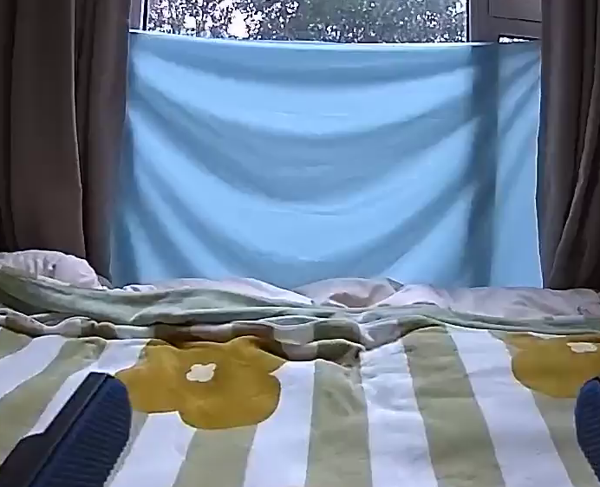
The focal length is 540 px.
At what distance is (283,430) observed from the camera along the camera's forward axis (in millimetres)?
633

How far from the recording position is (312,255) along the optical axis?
1336mm

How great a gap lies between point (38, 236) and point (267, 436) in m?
0.82

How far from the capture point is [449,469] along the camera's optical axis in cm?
53.2

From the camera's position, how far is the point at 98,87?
1.14 meters

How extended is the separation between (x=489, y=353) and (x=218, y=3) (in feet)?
3.52

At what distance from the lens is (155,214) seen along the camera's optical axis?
1.36 meters

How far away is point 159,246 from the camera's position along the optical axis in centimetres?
137.2

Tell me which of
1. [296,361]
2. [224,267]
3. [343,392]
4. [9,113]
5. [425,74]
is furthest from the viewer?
[224,267]

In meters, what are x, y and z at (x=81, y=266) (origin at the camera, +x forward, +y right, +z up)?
(0.997, -0.434, -0.047)

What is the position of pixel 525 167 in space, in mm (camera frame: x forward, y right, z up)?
(1259, 569, 192)

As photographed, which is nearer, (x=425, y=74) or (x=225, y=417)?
(x=225, y=417)

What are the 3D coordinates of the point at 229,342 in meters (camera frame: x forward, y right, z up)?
(0.835, -0.113, -0.157)

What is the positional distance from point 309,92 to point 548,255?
27.81 inches

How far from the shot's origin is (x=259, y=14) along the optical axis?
127.9cm

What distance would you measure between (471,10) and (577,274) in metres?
0.71

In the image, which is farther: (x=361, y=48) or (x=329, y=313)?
(x=361, y=48)

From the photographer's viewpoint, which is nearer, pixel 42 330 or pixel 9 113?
pixel 42 330

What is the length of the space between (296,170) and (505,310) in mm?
608

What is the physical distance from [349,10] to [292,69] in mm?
220

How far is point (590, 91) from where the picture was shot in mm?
1031

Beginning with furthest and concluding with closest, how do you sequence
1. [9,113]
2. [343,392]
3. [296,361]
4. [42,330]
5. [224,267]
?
[224,267]
[9,113]
[42,330]
[296,361]
[343,392]

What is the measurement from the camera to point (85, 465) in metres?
0.09
